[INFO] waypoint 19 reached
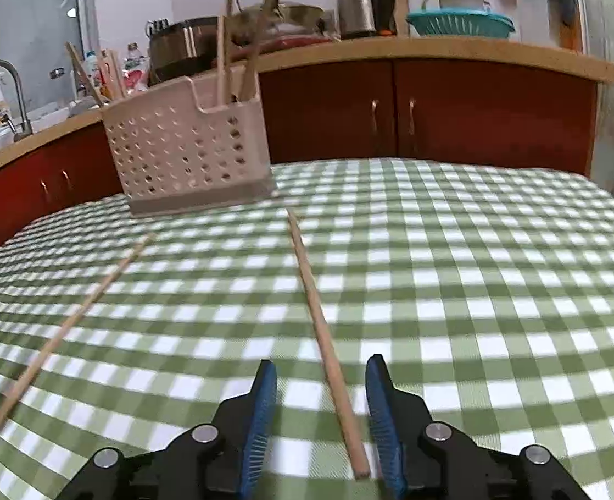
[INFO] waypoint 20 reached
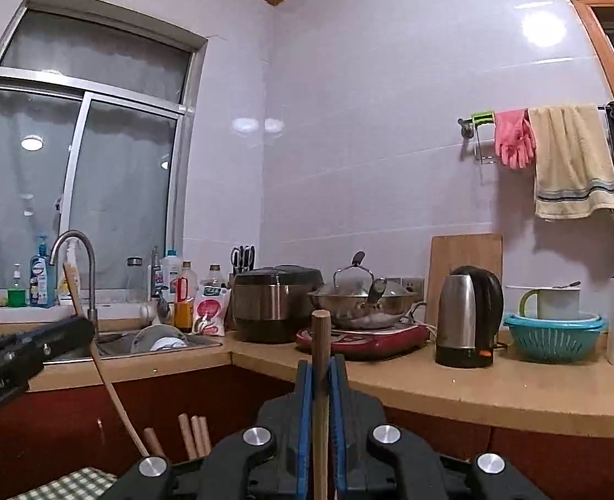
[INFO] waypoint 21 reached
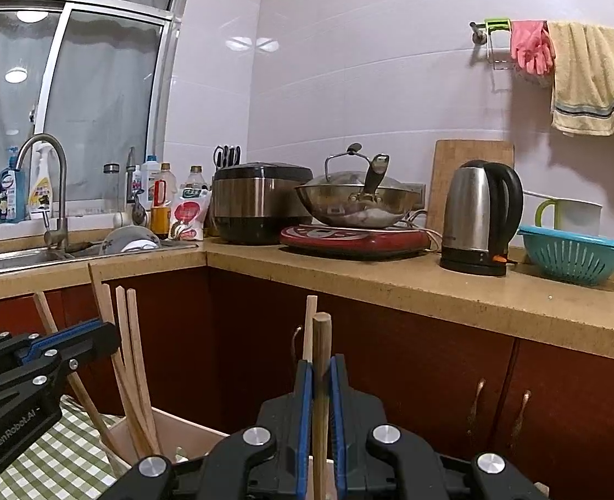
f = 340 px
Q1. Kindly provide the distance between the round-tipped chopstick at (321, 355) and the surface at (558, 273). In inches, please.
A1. ~28.3 inches

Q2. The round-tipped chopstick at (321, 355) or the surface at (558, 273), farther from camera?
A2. the surface at (558, 273)

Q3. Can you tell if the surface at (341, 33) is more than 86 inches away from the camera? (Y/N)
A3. N

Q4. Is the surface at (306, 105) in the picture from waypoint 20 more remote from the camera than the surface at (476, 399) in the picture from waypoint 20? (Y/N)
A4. Y

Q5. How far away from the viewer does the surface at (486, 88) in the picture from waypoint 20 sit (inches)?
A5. ~39.8 inches

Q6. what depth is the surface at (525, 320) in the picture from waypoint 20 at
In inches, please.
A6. ~25.9 inches

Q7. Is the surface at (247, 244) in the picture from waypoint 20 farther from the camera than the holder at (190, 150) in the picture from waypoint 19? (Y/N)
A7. Y

